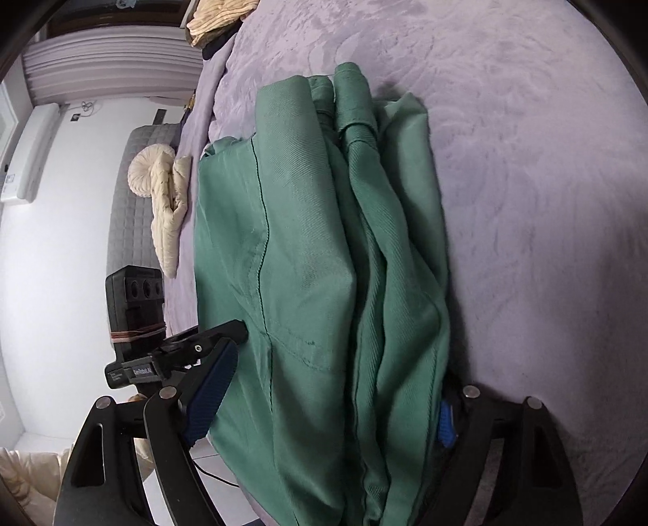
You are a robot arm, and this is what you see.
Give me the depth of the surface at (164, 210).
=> The surface at (164, 210) lies at roughly 0.485 meters from the camera.
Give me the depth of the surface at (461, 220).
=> The surface at (461, 220) lies at roughly 0.064 meters from the camera.
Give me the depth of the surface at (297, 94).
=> The surface at (297, 94) lies at roughly 0.073 meters from the camera.
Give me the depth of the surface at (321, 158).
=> The surface at (321, 158) lies at roughly 0.074 meters from the camera.
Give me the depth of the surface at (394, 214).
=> The surface at (394, 214) lies at roughly 0.069 meters from the camera.
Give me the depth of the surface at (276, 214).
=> The surface at (276, 214) lies at roughly 0.088 meters from the camera.
